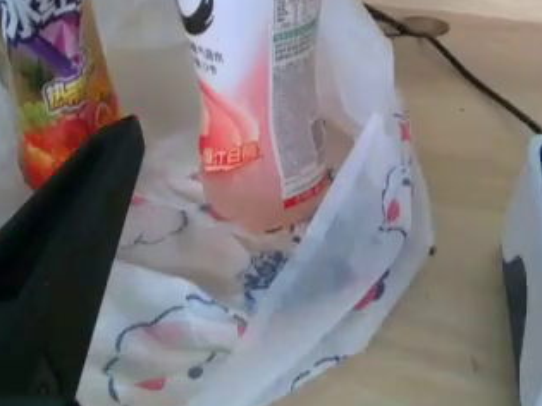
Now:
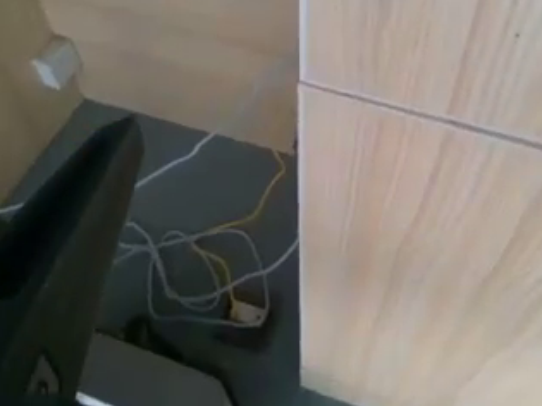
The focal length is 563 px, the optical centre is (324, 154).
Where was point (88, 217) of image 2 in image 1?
on the gripper
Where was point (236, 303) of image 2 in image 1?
out of view
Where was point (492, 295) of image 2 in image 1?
out of view
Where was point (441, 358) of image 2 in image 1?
out of view
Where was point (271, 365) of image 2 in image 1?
out of view
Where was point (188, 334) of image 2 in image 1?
out of view
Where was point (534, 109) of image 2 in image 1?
out of view
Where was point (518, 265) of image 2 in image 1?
out of view
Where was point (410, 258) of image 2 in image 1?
out of view
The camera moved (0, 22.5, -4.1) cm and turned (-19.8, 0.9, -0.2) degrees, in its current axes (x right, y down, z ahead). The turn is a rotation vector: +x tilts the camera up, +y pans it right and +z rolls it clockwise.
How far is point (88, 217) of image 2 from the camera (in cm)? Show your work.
Same point in image 1: it moves with the camera, so can't triangulate
Depth by eye ~ 9.1 cm
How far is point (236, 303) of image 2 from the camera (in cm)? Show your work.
Same point in image 1: out of view, so can't triangulate
Depth by eye ~ 114.2 cm
